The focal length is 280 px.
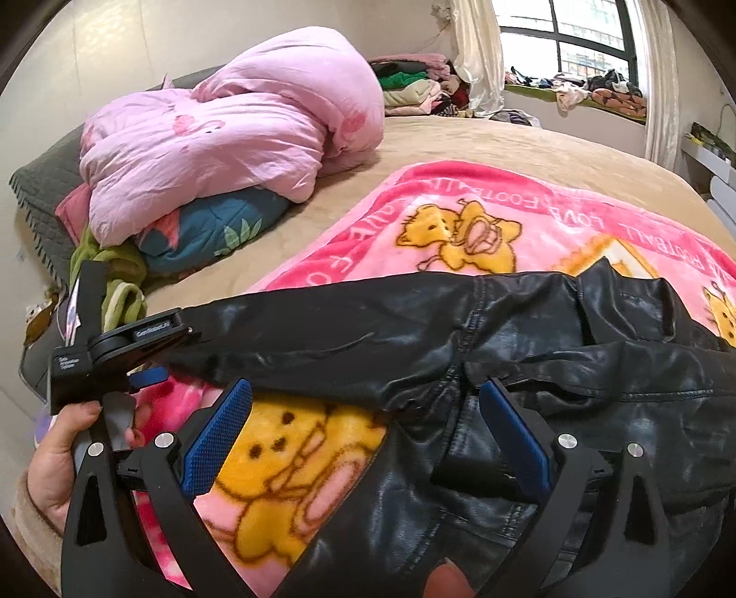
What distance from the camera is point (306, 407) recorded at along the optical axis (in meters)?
0.24

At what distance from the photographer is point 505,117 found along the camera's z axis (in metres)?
1.73

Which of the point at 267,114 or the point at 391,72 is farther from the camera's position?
the point at 391,72

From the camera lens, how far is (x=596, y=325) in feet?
0.70

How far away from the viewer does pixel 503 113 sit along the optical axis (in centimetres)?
174.4

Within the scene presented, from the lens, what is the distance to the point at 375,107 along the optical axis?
63.1 centimetres

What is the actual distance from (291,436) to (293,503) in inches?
2.38

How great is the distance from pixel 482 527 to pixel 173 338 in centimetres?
26.1

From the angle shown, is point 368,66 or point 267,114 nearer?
point 267,114

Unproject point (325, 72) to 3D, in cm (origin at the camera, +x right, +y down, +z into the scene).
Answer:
(-9.2, -52.5, 48.4)

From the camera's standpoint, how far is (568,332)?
0.23m

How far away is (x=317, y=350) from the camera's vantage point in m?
0.26

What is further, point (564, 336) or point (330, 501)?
point (564, 336)

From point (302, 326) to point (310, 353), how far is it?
4.3 cm

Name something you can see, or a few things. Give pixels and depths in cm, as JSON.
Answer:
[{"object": "pink cartoon blanket", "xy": [460, 221], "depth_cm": 43.6}]

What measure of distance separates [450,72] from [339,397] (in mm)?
2458

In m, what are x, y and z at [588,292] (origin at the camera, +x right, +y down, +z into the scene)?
(0.249, -0.010, 0.244)

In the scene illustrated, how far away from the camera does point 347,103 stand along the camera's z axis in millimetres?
543
